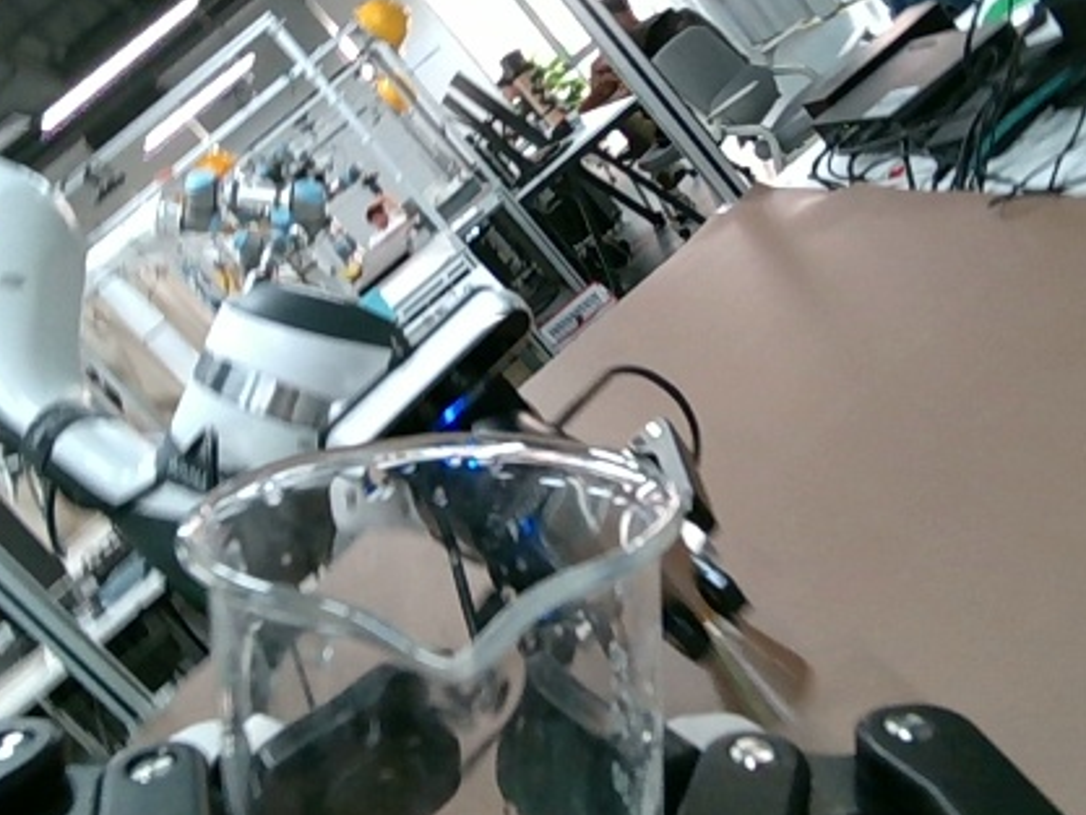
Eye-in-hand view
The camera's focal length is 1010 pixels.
| the pouring lip at (303, 610) major axis length | 0.052m |
| viewer distance to the pouring lip at (303, 610) | 0.101m |
